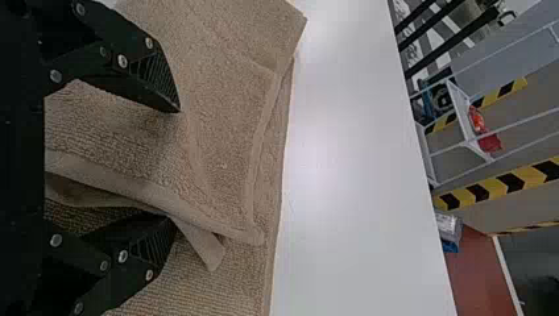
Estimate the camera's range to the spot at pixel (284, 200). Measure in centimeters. 26.5
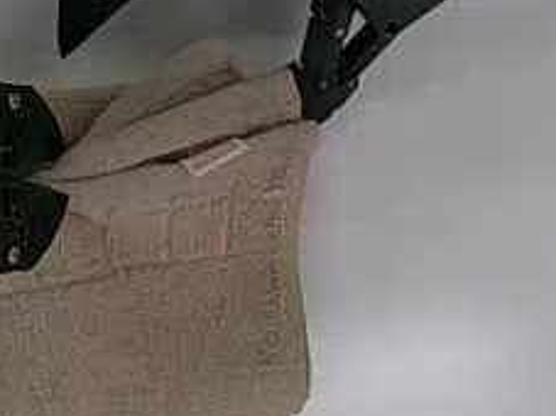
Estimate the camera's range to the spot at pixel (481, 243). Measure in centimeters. 37.6
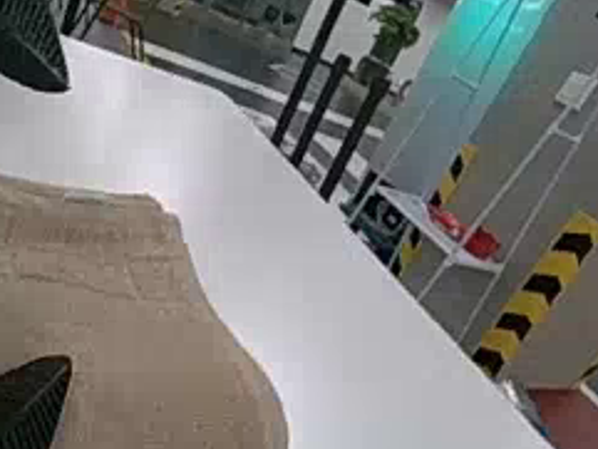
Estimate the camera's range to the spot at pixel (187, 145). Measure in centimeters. 62.3
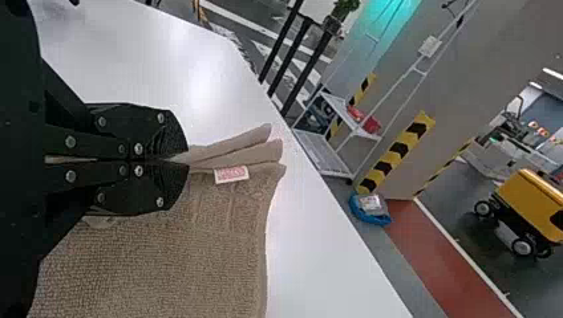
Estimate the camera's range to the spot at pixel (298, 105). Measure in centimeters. 314.2
